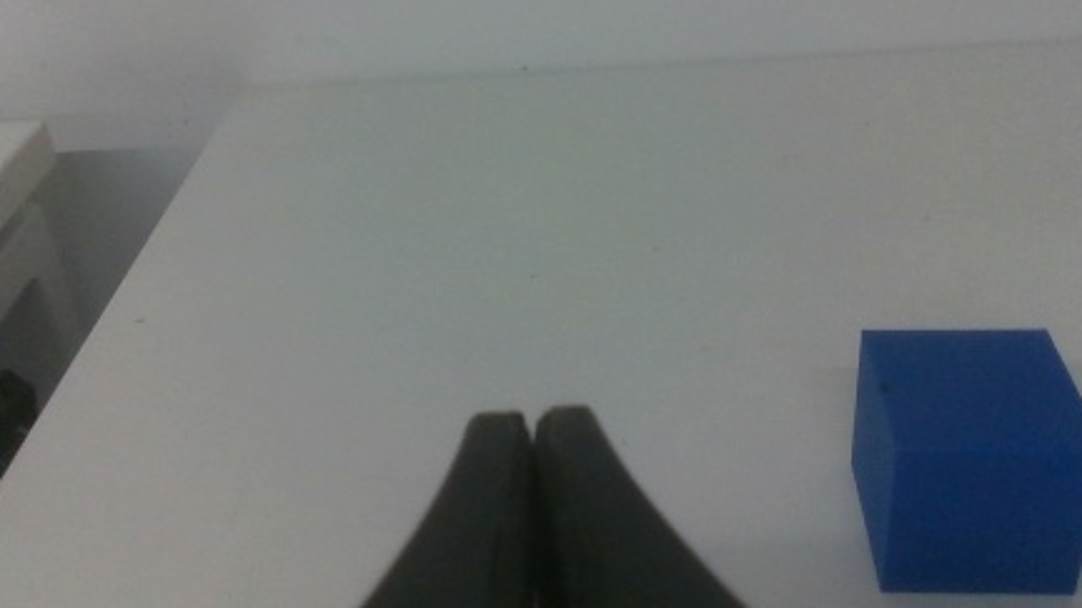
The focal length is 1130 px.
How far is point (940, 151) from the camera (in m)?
0.510
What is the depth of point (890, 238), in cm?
45.0
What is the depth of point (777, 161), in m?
0.516
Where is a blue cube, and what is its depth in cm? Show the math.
Position in the image: (978, 444)
Edge pixels: (979, 331), (979, 591)
Size in the image = 591 - 331 = 260 px
Actual size ≈ 6.9 cm
Distance = focal length × actual size / size in the image = 1130 × 6.9 / 260 = 30.0 cm
